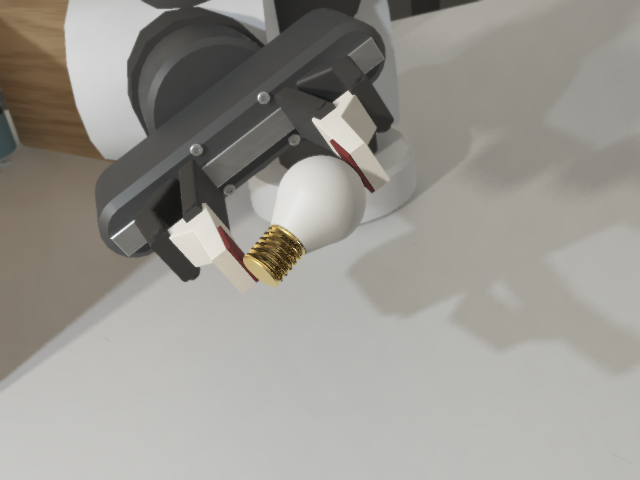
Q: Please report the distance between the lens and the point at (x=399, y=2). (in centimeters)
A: 435.0 cm
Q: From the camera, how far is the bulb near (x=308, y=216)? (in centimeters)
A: 22.0 cm
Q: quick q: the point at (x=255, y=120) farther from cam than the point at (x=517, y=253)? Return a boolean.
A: False
